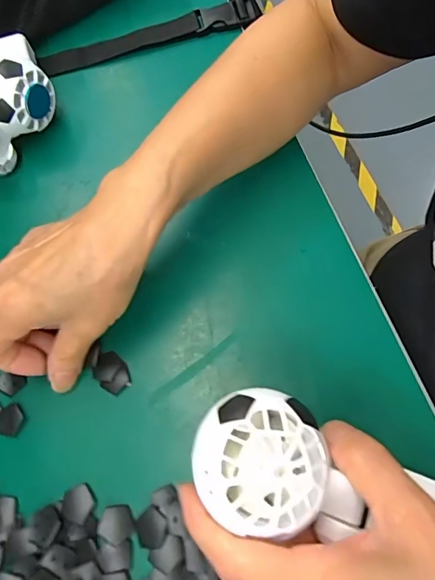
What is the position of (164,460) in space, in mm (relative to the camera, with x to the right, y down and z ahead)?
(-31, 97, 269)

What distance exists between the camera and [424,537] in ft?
0.579

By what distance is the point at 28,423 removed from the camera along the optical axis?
11.15 inches

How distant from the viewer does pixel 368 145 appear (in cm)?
107.3

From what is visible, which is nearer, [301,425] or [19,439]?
[301,425]

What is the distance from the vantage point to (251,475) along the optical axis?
192 mm

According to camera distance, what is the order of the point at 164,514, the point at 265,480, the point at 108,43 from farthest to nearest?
the point at 108,43
the point at 164,514
the point at 265,480

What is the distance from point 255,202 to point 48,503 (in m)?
0.227

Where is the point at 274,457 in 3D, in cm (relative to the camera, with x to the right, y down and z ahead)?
(2.4, 6.9, 19.4)

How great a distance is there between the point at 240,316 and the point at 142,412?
8.5 centimetres

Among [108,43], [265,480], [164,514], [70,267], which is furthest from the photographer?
[108,43]

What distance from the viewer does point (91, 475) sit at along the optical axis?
0.269 meters

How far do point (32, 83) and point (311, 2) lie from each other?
21.6cm

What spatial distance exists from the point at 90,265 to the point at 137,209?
39mm

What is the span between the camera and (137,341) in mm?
294

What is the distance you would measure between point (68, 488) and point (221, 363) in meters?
0.113

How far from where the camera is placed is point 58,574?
25.1cm

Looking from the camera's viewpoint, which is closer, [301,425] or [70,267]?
[301,425]

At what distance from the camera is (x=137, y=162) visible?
0.804 ft

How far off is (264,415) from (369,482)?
50 millimetres

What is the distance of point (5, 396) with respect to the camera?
11.36 inches

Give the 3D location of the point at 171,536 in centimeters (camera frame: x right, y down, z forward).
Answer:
(-2.5, 12.9, 25.2)
